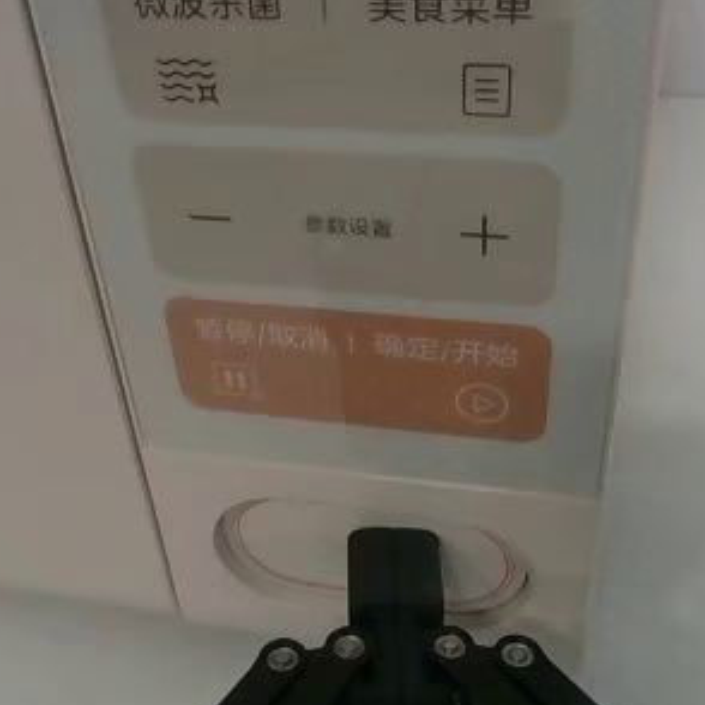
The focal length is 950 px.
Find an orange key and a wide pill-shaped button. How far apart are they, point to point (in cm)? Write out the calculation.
Orange key: pixel (358, 370), depth ≈ 14.3 cm
Wide pill-shaped button: pixel (276, 547), depth ≈ 17.2 cm
Offset across the image ≈ 3.9 cm
Depth offset = 17.2 − 14.3 = 2.9 cm
Distance = √(offset across the image² + depth offset²) = √(3.9² + 2.9²) = 4.9 cm
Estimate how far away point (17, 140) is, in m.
0.133
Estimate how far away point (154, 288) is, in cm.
14.3
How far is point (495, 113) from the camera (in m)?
0.116
